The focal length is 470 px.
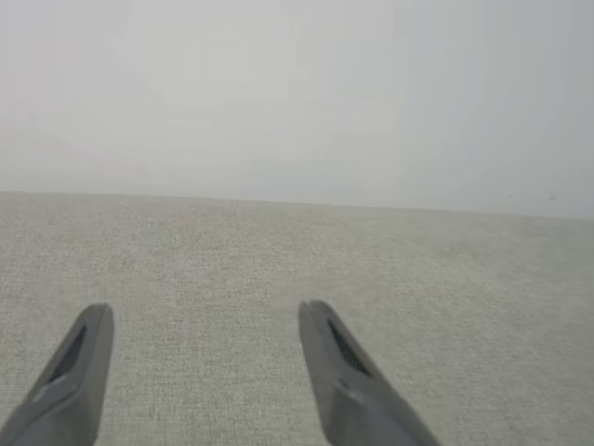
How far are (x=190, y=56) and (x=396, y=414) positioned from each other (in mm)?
527

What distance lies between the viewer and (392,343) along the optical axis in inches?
11.01

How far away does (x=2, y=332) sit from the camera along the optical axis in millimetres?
235

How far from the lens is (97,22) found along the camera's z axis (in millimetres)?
487

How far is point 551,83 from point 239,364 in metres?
0.621

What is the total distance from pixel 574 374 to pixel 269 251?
0.643ft

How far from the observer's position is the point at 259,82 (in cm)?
57.0

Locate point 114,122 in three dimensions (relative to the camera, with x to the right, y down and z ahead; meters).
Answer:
(-0.217, -0.122, 0.540)

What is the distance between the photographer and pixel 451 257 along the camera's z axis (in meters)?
0.385

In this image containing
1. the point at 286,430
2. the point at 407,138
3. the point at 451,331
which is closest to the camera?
the point at 286,430

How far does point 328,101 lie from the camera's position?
60.7cm

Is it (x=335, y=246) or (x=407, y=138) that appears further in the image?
(x=407, y=138)

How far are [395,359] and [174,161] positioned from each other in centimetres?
40.9

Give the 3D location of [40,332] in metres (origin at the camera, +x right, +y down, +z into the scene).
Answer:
(-0.142, 0.061, 0.239)

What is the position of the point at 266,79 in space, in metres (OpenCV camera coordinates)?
(-0.038, -0.172, 0.571)

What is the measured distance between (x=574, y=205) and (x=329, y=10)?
1.648 ft

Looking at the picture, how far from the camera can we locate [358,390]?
7.8 cm

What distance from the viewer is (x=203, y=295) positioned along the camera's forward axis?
0.950ft

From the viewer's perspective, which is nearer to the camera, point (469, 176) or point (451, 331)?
point (451, 331)

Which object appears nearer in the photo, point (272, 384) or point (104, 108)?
point (272, 384)

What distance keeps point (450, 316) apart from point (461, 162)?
436mm

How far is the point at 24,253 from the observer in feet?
0.997

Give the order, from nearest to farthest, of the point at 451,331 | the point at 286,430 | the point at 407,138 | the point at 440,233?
the point at 286,430, the point at 451,331, the point at 440,233, the point at 407,138
